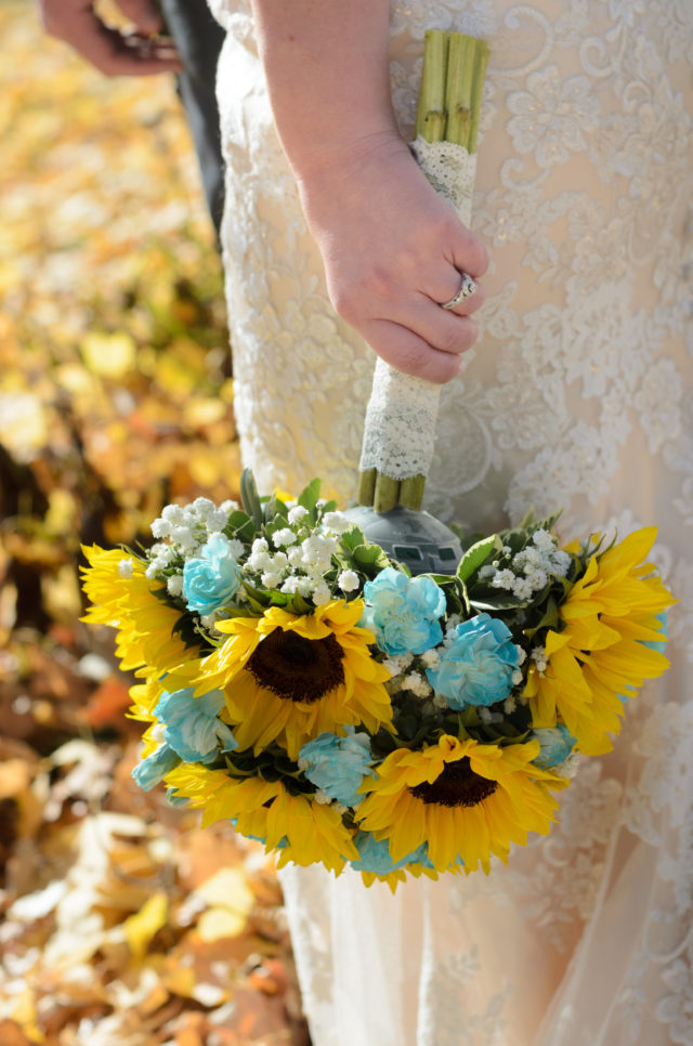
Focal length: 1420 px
Estimate the distance that separates the white lace ribbon at (x=395, y=389) and the bouquet handle at (x=455, y=183).
(A) 3.8 inches (B) 7.5 inches (C) 14.7 inches
(A) 3.8 inches
Can you estimate how wide the white lace ribbon at (x=395, y=389) actually is?
(A) 1.2 inches (B) 1.6 inches
(A) 1.2 inches
Check whether the bridal bouquet at (x=383, y=643) measures more than 7 inches from side to side.
(A) Yes (B) No
(A) Yes
What is the true length of the bridal bouquet at (x=383, y=643), not its size in pixels?
(A) 27.7 inches (B) 14.0 inches
(B) 14.0 inches
For this image, determine the depth of the white lace ribbon at (x=395, y=389).
(A) 14.2 inches (B) 4.3 inches (C) 25.8 inches (D) 7.8 inches
(C) 25.8 inches
Which has the bigger maximum extent, the bouquet handle at (x=455, y=183) or the white lace ribbon at (x=395, y=389)?
(A) the bouquet handle (B) the white lace ribbon
(A) the bouquet handle
